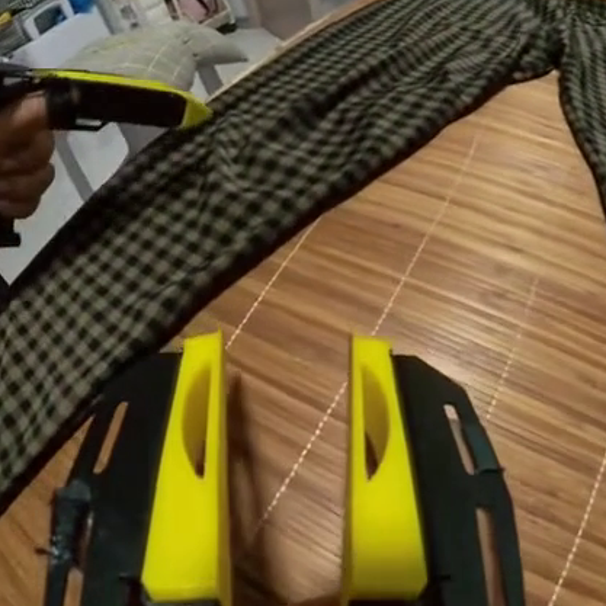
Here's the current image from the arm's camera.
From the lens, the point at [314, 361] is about 8 in away.
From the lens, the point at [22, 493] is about 8 in away.
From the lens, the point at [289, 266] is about 10 in away.
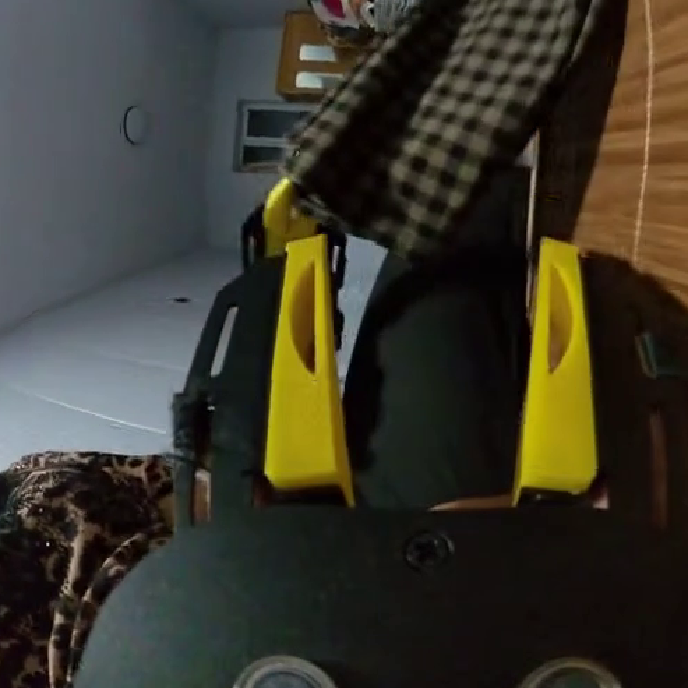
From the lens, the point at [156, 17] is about 129 in away.
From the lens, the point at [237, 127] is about 197 in away.
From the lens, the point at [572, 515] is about 2 in away.
